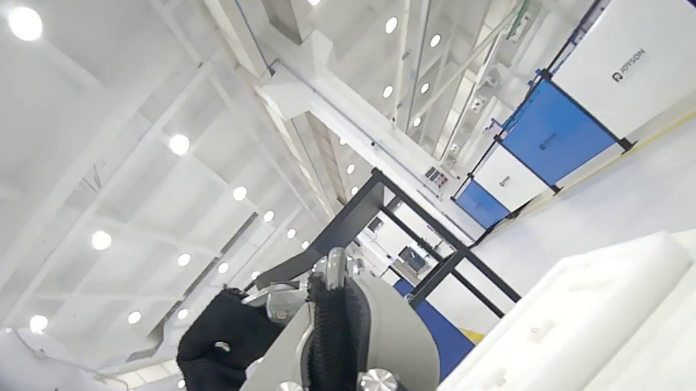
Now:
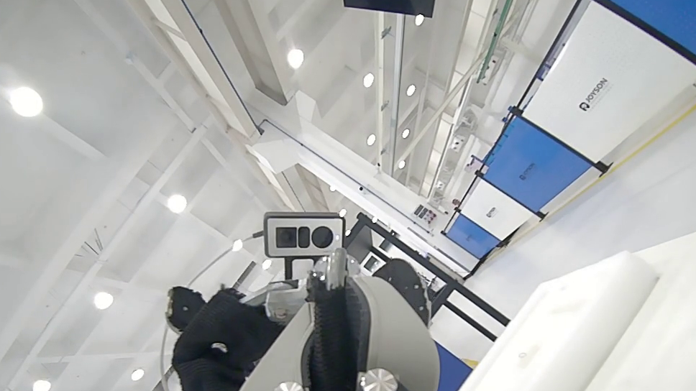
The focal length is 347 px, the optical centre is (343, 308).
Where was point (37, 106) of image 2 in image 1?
[37, 28]
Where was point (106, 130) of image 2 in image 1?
[107, 58]
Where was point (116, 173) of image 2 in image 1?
[117, 106]
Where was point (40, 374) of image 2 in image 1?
[37, 309]
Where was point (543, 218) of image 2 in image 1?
[557, 192]
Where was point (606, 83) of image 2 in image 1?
[643, 55]
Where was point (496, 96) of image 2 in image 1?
[524, 57]
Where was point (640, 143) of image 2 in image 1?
[669, 123]
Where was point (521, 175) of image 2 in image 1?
[541, 144]
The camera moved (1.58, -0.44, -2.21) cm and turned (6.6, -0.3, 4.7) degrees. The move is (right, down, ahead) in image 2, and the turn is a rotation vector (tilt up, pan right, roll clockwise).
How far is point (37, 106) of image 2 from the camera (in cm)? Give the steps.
Match in image 1: (37, 28)
Lens distortion: too large to triangulate
Estimated depth: about 230.8 cm
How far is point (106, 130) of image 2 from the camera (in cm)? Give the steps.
Match in image 1: (107, 58)
Lens distortion: too large to triangulate
Estimated depth: about 278.9 cm
